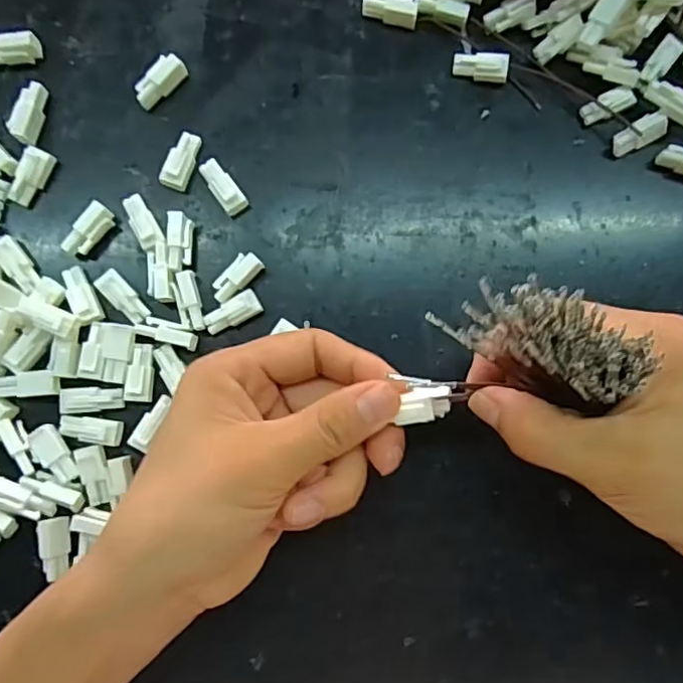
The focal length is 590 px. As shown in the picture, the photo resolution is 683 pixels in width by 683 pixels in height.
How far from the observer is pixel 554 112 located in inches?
11.00

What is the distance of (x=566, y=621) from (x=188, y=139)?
0.272 m

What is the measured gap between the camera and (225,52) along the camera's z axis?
0.284m

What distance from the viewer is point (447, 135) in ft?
0.911

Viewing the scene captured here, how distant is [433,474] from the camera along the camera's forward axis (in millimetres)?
258

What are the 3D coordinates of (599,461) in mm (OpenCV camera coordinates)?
(86, 40, 190)

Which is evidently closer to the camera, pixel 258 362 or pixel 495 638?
pixel 258 362

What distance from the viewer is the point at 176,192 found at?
0.905 feet

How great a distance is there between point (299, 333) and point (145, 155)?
0.390 feet

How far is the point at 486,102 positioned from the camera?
279mm

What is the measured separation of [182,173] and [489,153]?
0.457 feet

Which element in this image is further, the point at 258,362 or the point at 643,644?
the point at 643,644

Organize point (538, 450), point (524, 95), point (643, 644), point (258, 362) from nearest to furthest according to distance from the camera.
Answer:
point (538, 450) < point (258, 362) < point (643, 644) < point (524, 95)

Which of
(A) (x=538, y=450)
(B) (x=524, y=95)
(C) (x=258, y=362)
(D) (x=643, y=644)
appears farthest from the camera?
(B) (x=524, y=95)

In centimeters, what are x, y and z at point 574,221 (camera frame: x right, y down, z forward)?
(11.0, -5.6, 27.2)

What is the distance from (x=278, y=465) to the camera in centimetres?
19.8

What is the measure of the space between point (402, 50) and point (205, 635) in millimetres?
276

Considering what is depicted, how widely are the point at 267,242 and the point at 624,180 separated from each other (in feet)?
0.560

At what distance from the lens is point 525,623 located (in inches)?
9.86

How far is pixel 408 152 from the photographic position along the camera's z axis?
27.6cm

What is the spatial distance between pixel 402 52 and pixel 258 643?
0.273 m

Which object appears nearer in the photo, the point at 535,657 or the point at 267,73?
the point at 535,657

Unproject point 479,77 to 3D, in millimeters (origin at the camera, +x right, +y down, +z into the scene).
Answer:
(65, -122, 277)
